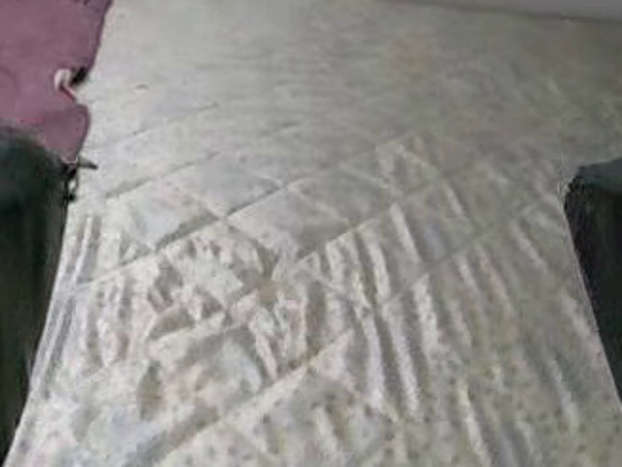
how far away is the spot at pixel (x=200, y=38) from the spot at pixel (x=234, y=175)
[centimeters] Digits only.
37.4
Can you tell me whether the spot at pixel (x=509, y=374) or the spot at pixel (x=234, y=175) is closer to the camera?
spot at pixel (x=509, y=374)
distance camera the spot at pixel (x=351, y=204)
[centimeters] Digits only.
83.1
Tell me: the spot at pixel (x=200, y=38) or the spot at pixel (x=294, y=416), which is nearer the camera?
spot at pixel (x=294, y=416)
camera to the spot at pixel (x=74, y=317) distance pls
[centimeters] Digits only.
62.5
